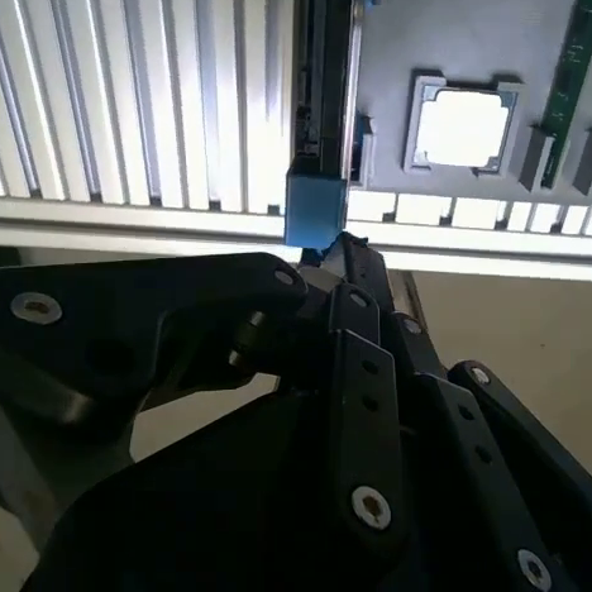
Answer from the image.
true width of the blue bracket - 2.1 centimetres
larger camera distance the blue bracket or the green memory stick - the green memory stick
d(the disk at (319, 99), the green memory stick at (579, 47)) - 19.5 centimetres
